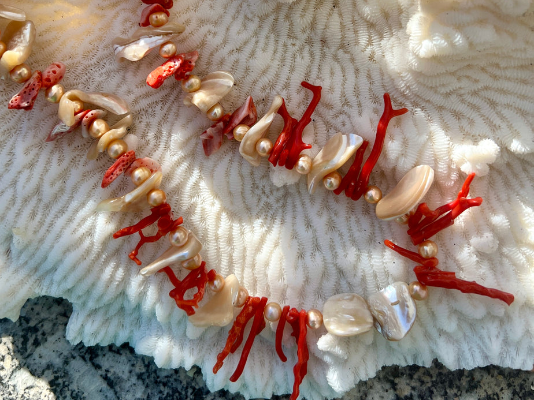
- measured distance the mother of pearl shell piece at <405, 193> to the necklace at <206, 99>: 7.2 cm
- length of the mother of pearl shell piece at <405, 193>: 2.4 cm
